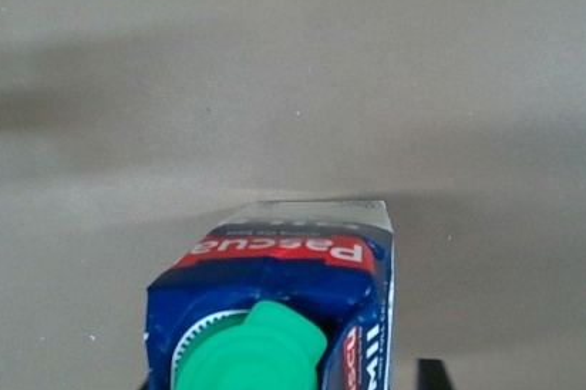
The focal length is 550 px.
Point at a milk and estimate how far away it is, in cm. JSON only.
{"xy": [282, 275], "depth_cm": 12.7}
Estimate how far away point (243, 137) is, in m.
0.304
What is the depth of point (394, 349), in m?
0.317
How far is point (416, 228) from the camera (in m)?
0.309
